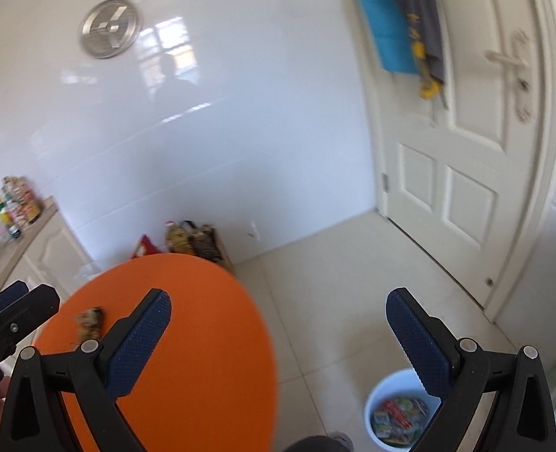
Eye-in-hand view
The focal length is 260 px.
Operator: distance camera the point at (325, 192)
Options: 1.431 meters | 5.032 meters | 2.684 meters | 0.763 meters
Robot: 1.431 meters
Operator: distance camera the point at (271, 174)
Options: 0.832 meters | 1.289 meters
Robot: 1.289 meters
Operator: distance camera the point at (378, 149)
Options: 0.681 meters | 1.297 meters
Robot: 1.297 meters
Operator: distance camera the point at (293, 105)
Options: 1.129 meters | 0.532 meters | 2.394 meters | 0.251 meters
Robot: 1.129 meters
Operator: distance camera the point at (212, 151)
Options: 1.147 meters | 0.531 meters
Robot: 1.147 meters
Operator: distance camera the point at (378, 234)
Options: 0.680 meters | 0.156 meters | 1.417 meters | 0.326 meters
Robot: 1.417 meters
